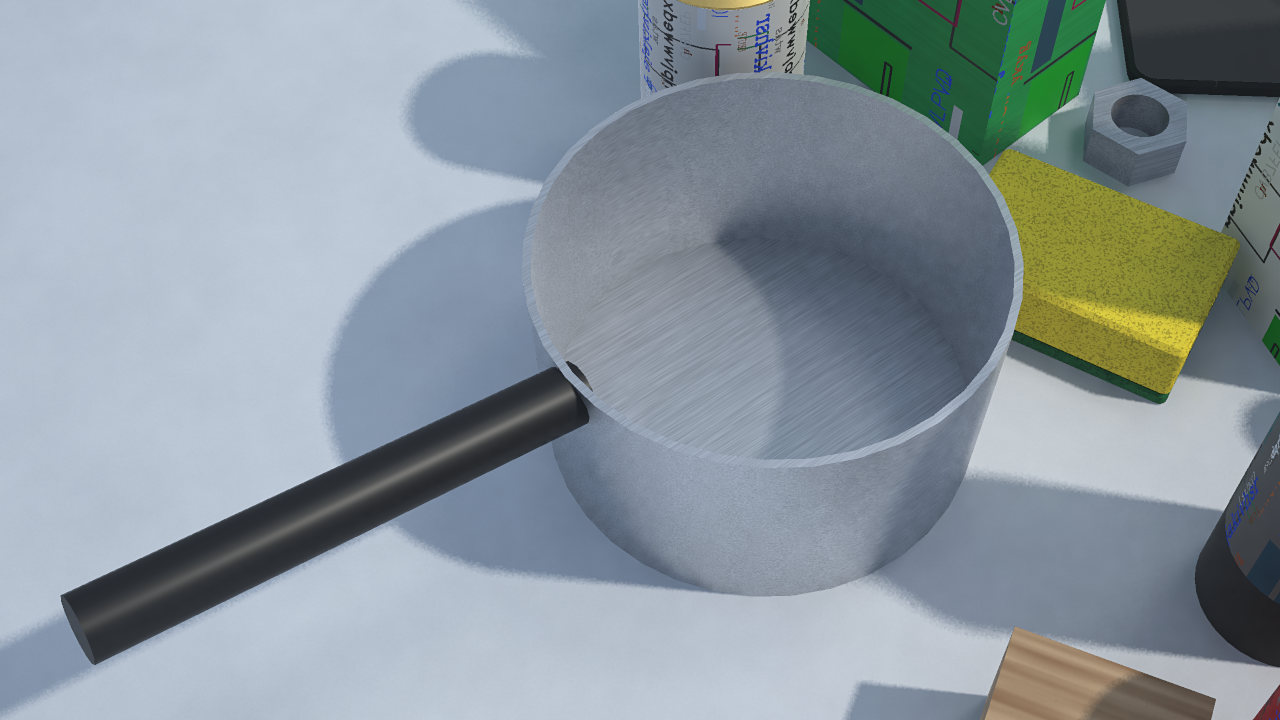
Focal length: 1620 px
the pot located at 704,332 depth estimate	25 inches
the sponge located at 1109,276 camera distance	24 inches
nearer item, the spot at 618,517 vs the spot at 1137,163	the spot at 618,517
